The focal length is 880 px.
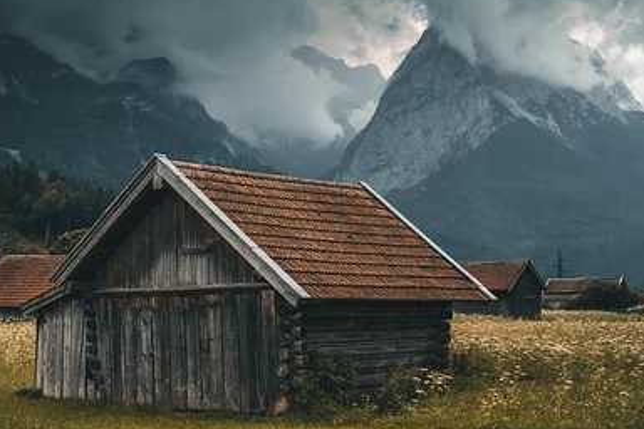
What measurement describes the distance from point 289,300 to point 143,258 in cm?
545

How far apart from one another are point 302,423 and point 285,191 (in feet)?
22.7

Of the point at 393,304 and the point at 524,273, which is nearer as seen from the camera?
the point at 393,304

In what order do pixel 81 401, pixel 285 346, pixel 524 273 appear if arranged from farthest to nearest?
1. pixel 524 273
2. pixel 81 401
3. pixel 285 346

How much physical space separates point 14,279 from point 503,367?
4928 centimetres

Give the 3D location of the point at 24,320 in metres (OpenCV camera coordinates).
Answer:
(-19.10, 6.84, 56.14)

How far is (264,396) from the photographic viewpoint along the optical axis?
18405 millimetres

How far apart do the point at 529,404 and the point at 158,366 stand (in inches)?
334

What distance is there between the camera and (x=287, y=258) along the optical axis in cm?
1854

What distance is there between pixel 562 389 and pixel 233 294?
7259 mm

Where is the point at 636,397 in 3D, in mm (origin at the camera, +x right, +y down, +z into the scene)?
(6126, 3582, 17293)

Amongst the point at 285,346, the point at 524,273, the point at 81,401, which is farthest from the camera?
the point at 524,273

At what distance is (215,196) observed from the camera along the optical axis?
19.7m

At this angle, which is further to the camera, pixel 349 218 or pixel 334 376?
pixel 349 218

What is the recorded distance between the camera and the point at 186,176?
19.8m

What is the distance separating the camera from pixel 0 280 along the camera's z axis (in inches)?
2515

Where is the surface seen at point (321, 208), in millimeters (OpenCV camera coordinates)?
(-24, -146, 22425)

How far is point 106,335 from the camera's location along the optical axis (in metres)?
22.1

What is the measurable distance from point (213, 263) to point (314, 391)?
373 cm

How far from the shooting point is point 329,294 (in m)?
18.0

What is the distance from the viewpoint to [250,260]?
720 inches

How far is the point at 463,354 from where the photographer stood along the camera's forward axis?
75.3 ft

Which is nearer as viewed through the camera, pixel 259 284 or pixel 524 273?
pixel 259 284
